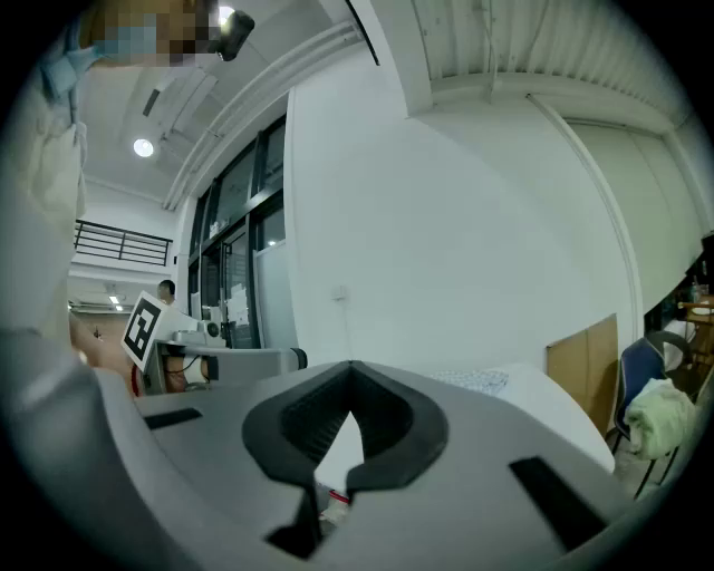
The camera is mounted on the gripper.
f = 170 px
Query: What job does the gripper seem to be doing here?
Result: Unclear; possibly handling something white
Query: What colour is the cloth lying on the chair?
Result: The cloth is pale green.
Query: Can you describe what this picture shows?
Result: A fisheye view from a gripper with dark jaws shows a white-walled room with tall dark-framed windows, a white surface, and a chair with a pale green cloth on it.
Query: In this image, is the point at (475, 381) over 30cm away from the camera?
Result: Yes
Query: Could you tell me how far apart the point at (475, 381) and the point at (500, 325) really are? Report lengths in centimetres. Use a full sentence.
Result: The vector from the point at (475, 381) to the point at (500, 325) has a length of 39.3cm.
